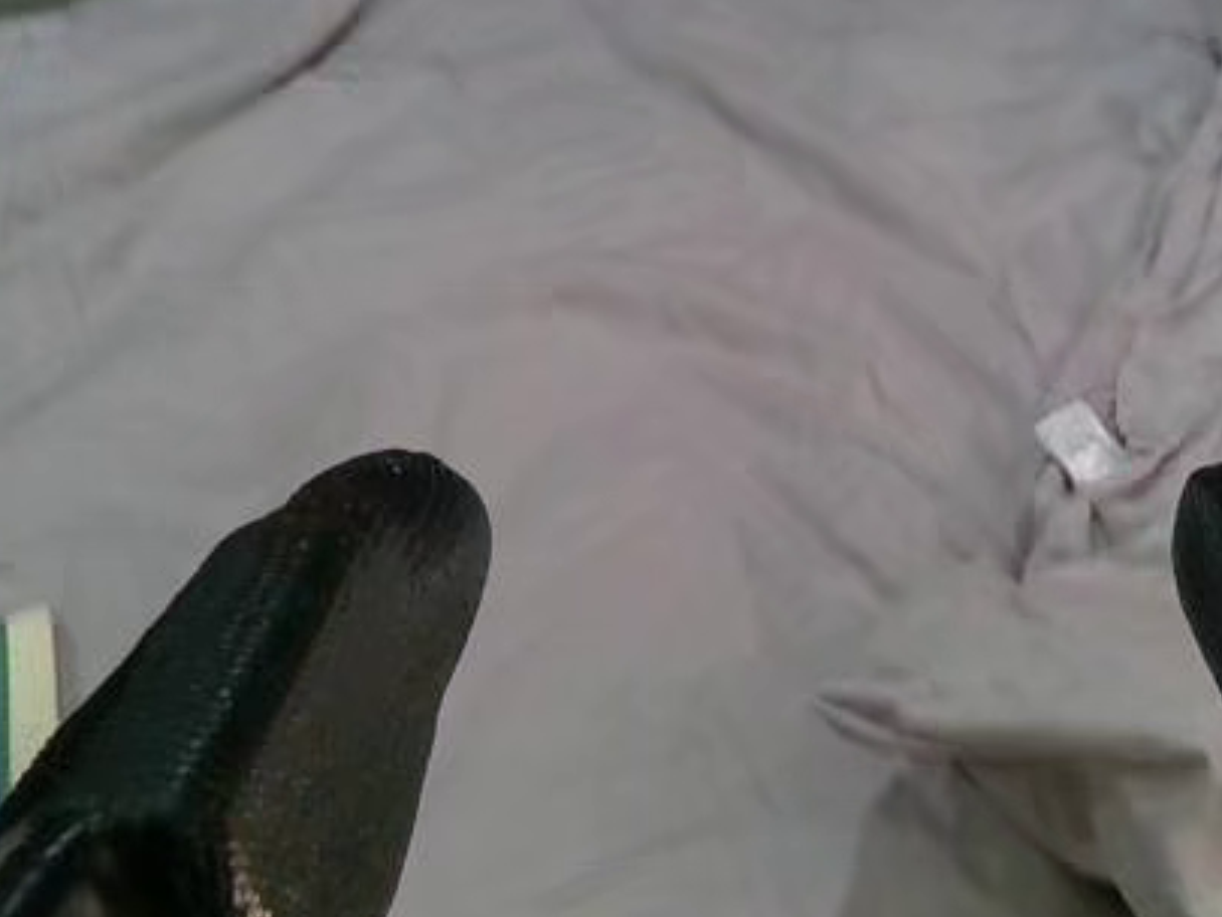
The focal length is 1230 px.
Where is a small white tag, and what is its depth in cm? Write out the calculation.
Location: (1069, 432)
Endpoints: (1057, 412), (1104, 478)
Apparent size = sqrt((1104 - 1057)^2 + (478 - 412)^2) = 81 px
Actual size: about 3.2 cm
Distance = focal length * actual size / apparent size = 1230 * 3.2 / 81 = 48.6 cm
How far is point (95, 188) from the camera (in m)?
0.757
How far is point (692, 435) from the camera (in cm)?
54.5
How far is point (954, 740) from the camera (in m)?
0.325
